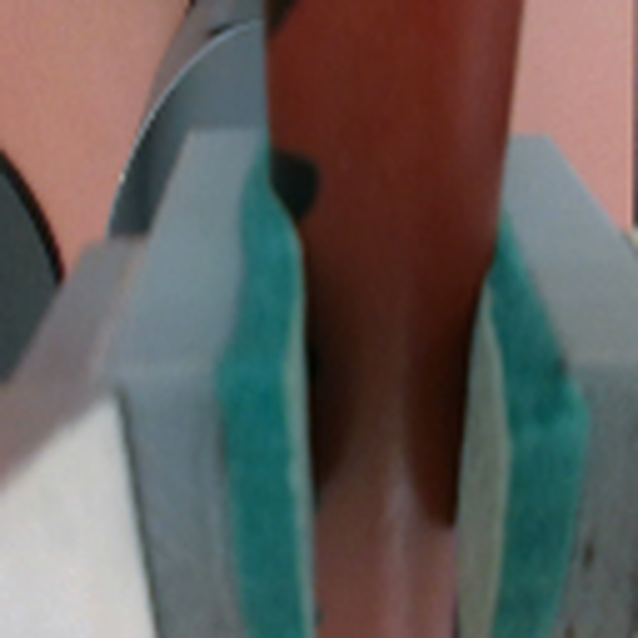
lens-to-spot at 176,27 distance ... 22.7 cm.
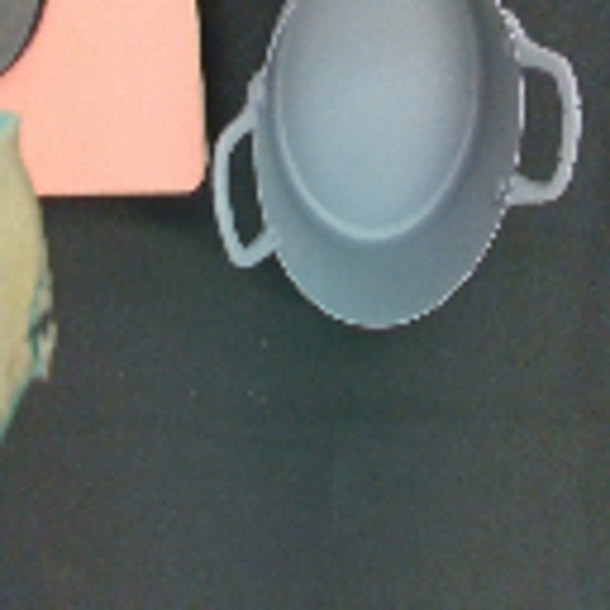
lens-to-spot at 335,307 distance ... 28.4 cm.
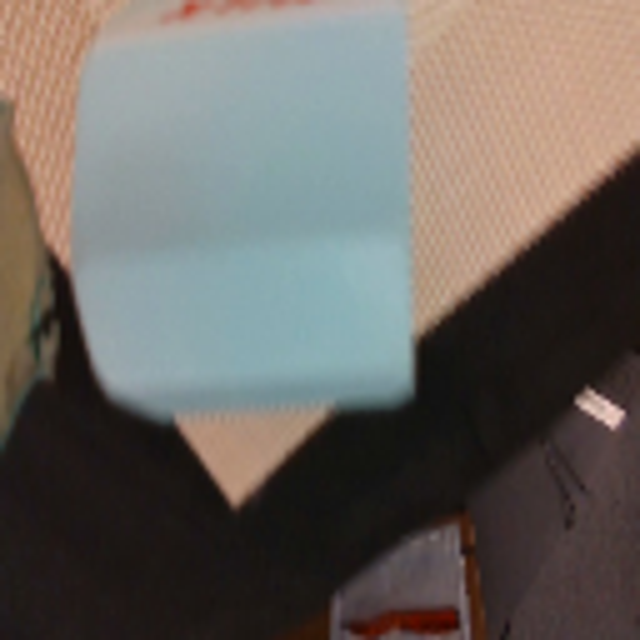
lens-to-spot at 452,112 distance ... 15.7 cm.
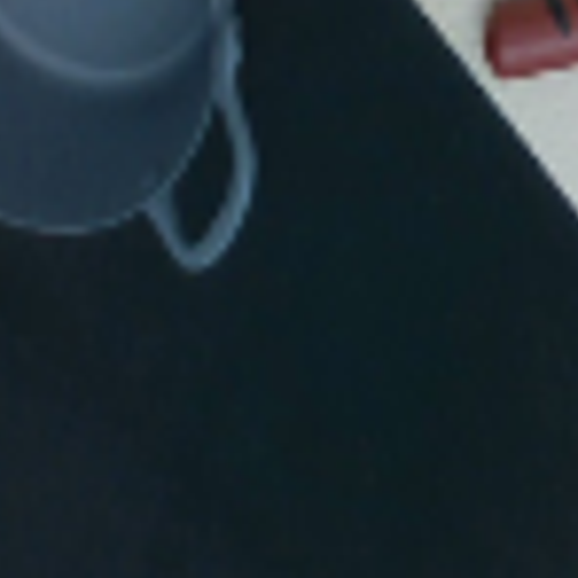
lens-to-spot at 402,3 distance ... 35.0 cm.
